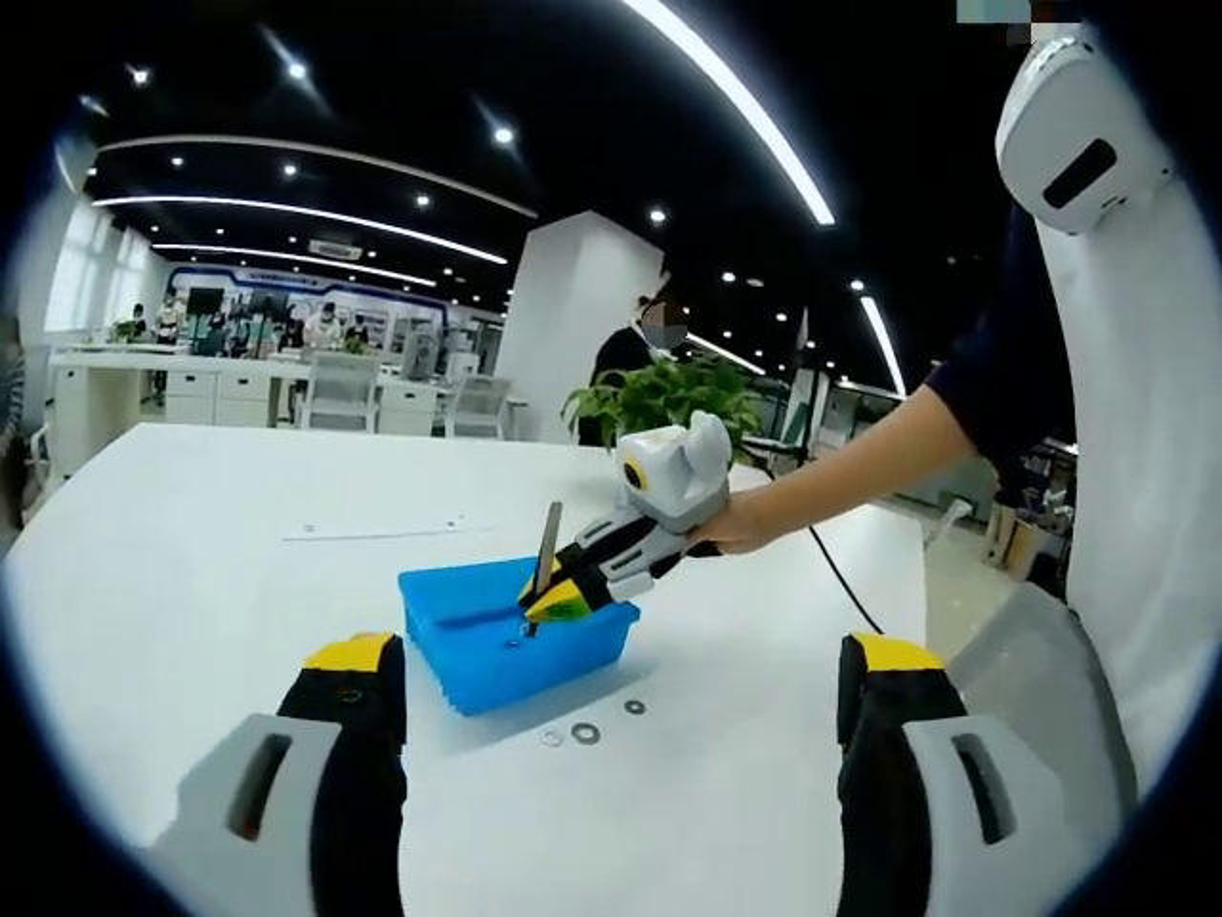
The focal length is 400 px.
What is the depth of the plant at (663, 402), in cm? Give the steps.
Actual size: about 38.0 cm
Edges: (568, 398), (751, 406)
Size in pixels = sqrt((751 - 568)^2 + (406 - 398)^2) = 183 px
Depth = focal length * actual size / size in pixels = 400 * 38.0 / 183 = 83.1 cm
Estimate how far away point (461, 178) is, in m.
2.87
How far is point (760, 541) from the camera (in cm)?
31.2
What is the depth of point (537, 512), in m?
0.64
